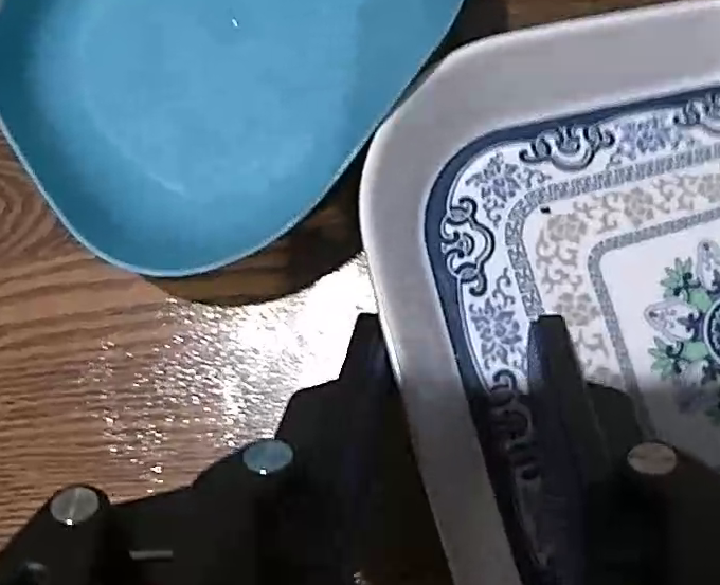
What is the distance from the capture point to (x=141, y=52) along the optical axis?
0.551 feet

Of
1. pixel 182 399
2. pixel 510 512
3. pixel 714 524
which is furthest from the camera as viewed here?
pixel 182 399

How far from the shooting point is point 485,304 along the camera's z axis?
0.443 ft

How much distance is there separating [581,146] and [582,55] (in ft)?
0.069

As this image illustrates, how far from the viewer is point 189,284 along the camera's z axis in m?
0.152

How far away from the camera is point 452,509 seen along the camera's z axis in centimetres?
12.5

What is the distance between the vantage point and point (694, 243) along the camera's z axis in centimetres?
13.1

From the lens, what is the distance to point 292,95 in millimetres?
157

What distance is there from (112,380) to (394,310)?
0.240ft

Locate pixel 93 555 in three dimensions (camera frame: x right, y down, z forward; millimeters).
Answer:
(-34, 34, 72)

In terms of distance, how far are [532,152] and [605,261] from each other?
0.096ft

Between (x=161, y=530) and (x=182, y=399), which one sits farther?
(x=182, y=399)

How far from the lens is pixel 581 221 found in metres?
0.134

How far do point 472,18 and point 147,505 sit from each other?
135 mm

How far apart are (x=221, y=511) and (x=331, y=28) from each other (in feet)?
0.414

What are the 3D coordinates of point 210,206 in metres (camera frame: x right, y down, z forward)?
(-0.037, -0.020, 0.154)

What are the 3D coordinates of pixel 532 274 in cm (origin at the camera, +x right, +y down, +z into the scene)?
(3.6, -0.3, 13.4)

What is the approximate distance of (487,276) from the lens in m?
0.136

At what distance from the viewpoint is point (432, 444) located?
12.6 cm

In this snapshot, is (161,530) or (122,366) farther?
(122,366)

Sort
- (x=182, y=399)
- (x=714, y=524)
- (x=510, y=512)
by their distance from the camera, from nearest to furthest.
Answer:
(x=714, y=524) < (x=510, y=512) < (x=182, y=399)

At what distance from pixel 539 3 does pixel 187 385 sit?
0.427 feet
